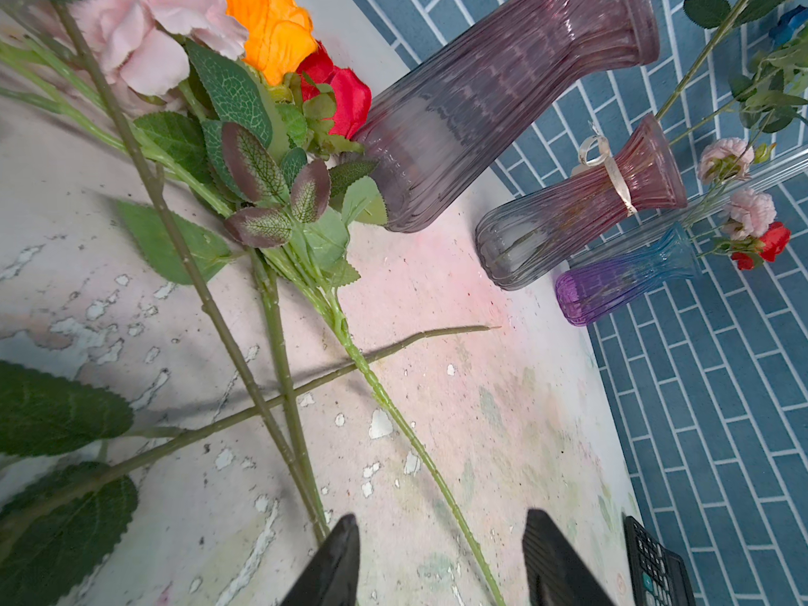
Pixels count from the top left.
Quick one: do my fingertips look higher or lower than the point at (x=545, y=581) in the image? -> Higher.
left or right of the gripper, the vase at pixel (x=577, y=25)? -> Right.
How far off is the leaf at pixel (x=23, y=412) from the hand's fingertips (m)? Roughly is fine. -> 0.11 metres.
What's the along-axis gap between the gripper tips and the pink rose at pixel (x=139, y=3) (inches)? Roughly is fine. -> 5 inches.
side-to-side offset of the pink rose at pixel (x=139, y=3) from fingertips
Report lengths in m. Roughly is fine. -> 0.12 metres left.
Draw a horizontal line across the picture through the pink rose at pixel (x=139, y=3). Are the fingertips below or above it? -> Below.
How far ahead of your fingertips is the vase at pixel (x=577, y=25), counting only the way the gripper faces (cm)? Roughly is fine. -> 20 centimetres.
